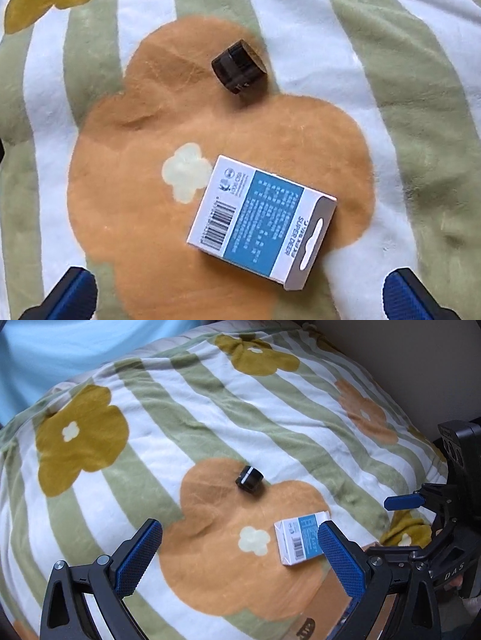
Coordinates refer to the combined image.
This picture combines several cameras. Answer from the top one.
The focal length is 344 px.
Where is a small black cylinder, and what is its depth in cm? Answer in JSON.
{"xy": [237, 68], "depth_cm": 25.1}
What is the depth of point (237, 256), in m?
0.217
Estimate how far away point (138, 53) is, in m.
0.301
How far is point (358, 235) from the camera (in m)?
0.219
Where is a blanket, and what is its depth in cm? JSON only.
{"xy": [432, 72], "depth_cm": 21.9}
